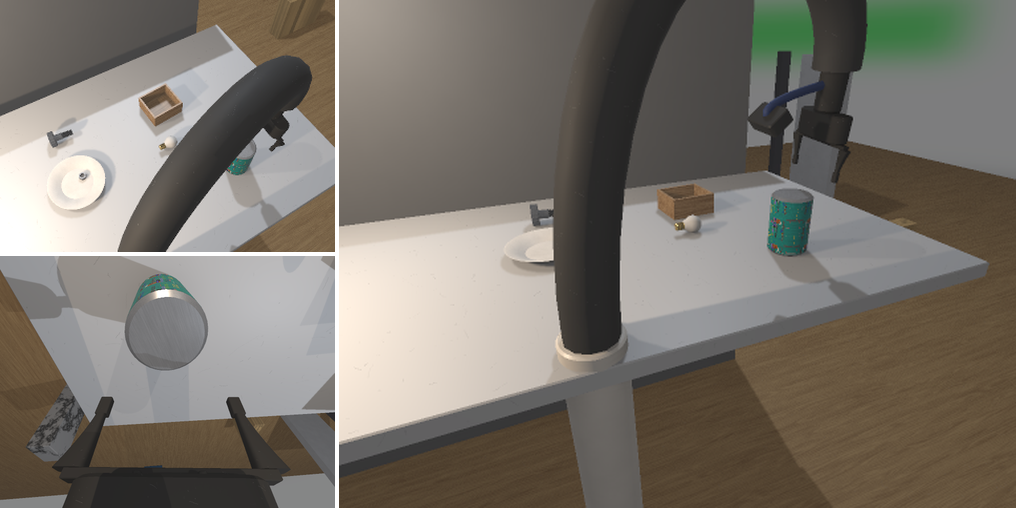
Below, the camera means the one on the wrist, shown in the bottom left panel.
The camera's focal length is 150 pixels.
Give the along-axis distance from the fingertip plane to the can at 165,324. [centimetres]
3.7 centimetres
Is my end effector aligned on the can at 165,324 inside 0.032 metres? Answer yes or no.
no
